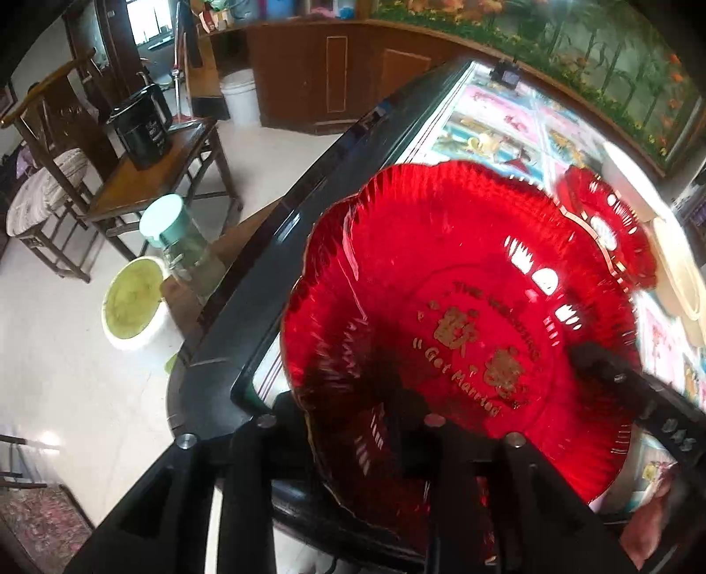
Next: depth of the wooden side table at pixel (168,172) minus depth of the mint-lidded jar at pixel (177,234). Answer in cm. Roughly is fine.
Answer:
31 centimetres more distance.
Next: depth of pixel (354,80) minus depth of pixel (504,189). Answer in cm. Roughly is fine.
Answer:
95 centimetres more distance.
Next: depth of pixel (185,293) minus depth of pixel (433,264). Answer in cm. Roughly is fine.
Answer:
27 centimetres more distance.
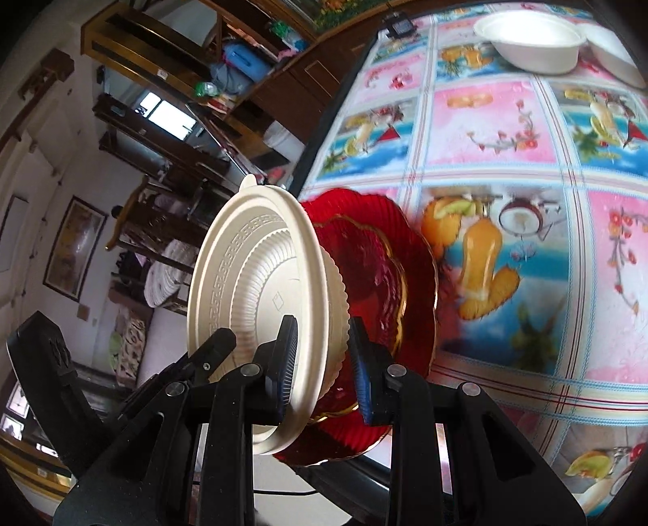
Next: depth of pixel (115,245) minus depth of the beige plate at pixel (259,283). Answer in cm. Roughly is fine.
Answer:
63 centimetres more distance.
Next: depth of pixel (461,187) minus depth of pixel (370,409). Answer in cm. Roughly is fine.
Answer:
10 centimetres more distance.
Next: depth of pixel (401,158) minus depth of the table at pixel (506,162). Answer in cm. Roughly is fine.
Answer:
8 centimetres more distance.
